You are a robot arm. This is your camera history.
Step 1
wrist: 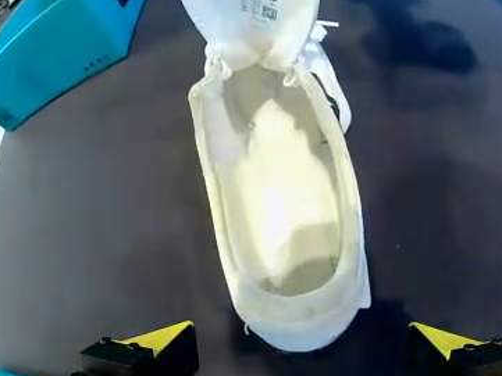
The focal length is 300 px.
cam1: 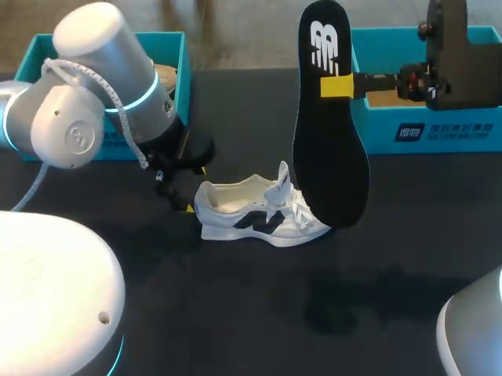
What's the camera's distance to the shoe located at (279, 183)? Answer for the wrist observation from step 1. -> About 210 mm from the camera.
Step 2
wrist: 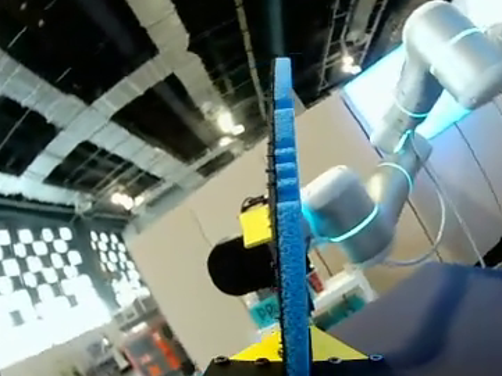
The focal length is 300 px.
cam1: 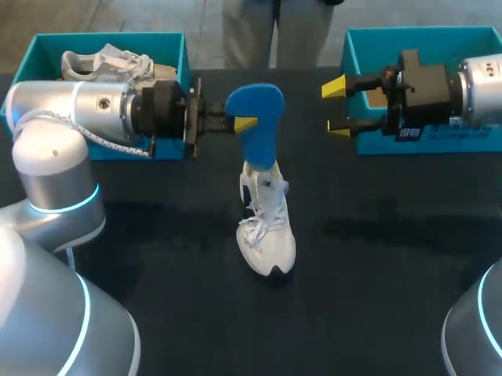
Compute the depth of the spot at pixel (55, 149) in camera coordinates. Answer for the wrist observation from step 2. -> I'd estimate 4625 mm.
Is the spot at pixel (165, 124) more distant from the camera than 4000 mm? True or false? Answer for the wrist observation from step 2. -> true
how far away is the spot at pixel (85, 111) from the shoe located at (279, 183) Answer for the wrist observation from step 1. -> Around 303 mm.
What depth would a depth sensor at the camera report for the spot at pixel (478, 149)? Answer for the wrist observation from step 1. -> About 204 mm from the camera.
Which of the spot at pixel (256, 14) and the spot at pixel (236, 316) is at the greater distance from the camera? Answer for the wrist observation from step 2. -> Farther: the spot at pixel (256, 14)
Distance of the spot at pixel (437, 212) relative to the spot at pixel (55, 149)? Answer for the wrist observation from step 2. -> ~5905 mm
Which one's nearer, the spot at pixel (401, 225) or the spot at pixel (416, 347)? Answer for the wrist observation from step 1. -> Going with the spot at pixel (416, 347).
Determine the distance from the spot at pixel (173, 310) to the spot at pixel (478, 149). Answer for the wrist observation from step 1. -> Estimated: 302 mm.
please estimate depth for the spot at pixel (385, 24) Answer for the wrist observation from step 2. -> Somewhere near 5644 mm.
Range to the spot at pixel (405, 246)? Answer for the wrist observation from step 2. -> Depth: 1976 mm.
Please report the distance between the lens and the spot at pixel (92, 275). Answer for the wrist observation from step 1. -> That's 253 mm.
